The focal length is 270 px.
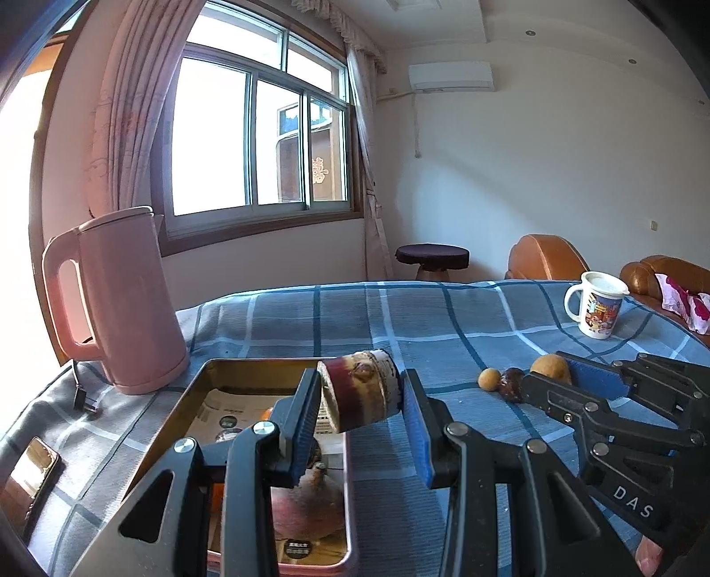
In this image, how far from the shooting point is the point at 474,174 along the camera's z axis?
84.76 inches

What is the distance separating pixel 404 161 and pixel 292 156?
1227 millimetres

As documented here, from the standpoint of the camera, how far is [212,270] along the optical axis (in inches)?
44.74

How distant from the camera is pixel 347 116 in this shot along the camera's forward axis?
2026 millimetres

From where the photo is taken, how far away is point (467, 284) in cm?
46.0

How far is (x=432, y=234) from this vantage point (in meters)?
2.54

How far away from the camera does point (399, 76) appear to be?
200.8 cm

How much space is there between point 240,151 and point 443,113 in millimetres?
1927

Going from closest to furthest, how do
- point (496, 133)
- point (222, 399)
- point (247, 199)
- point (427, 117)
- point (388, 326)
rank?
point (222, 399) < point (388, 326) < point (247, 199) < point (496, 133) < point (427, 117)

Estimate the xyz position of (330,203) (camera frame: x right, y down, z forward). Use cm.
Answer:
(-21.7, -81.7, 207.8)

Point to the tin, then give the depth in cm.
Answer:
(249,368), 26.8 cm

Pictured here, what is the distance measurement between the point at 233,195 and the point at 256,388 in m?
1.35

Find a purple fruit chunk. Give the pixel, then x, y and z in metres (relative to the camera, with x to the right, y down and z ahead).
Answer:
(360, 396), at (0.001, 0.036, 0.105)

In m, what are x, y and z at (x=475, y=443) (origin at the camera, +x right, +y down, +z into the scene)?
(0.036, 0.041, 0.070)

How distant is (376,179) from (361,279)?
0.99 m

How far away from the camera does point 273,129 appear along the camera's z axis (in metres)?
1.43

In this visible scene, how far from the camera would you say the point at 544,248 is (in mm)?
1187

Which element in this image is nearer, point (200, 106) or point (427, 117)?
point (200, 106)

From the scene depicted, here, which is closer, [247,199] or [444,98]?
[247,199]
